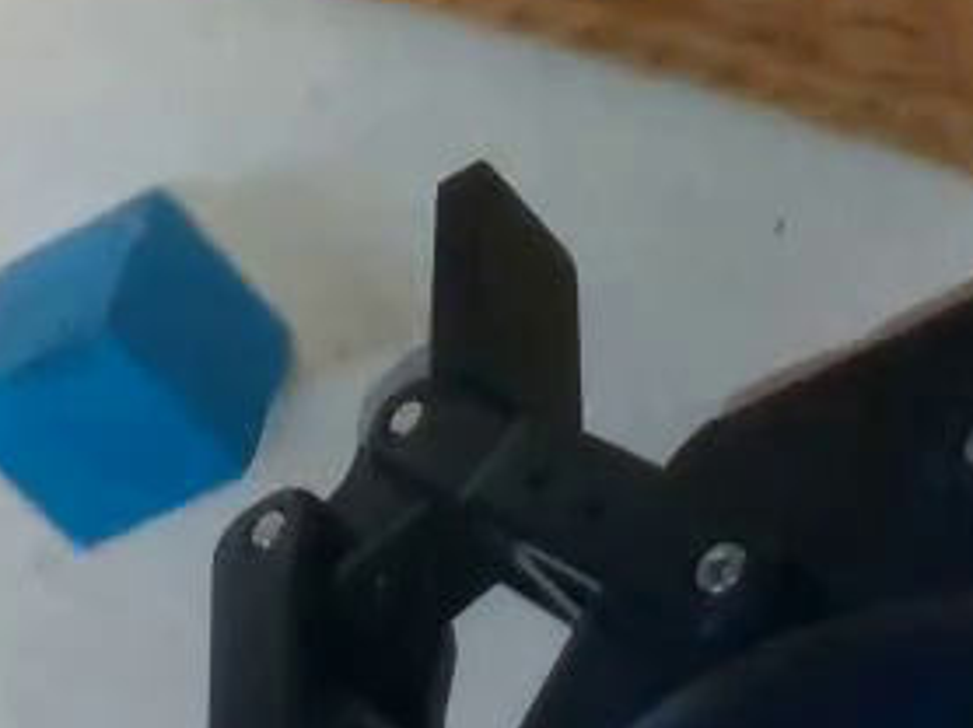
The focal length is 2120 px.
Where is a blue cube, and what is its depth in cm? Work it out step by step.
Location: (124, 362)
Opposite edges: (12, 480), (230, 262)
Apparent size = √((230 - 12)² + (480 - 262)²) = 308 px
Physical size ≈ 6.7 cm
Distance = focal length · physical size / apparent size = 2120 · 6.7 / 308 = 46.1 cm
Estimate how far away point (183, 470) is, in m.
0.455
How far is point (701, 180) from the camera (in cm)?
45.8
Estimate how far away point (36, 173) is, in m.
0.472
